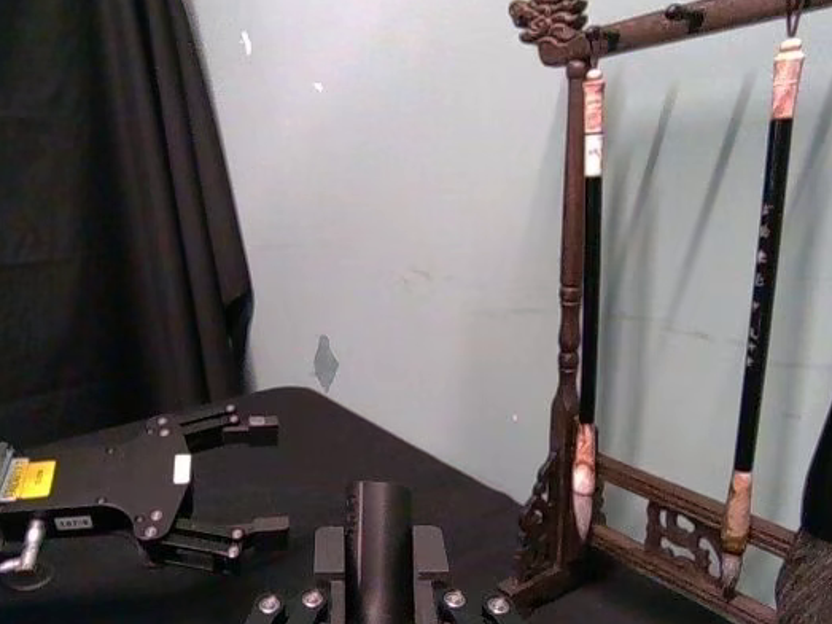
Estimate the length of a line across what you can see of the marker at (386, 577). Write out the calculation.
True size ≈ 1.5 cm
Edges: (346, 577), (412, 577)
Size in pixels = 412 − 346 = 66 px
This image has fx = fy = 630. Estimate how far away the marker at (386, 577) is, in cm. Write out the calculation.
Distance from the camera = focal length × true size / size in pixels = 630 × 1.5 / 66 = 14.3 cm
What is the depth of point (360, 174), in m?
0.646
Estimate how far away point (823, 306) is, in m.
0.305
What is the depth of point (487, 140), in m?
0.483
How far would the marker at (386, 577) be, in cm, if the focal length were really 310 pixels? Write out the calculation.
Distance from the camera = focal length × true size / size in pixels = 310 × 1.5 / 66 = 7.0 cm
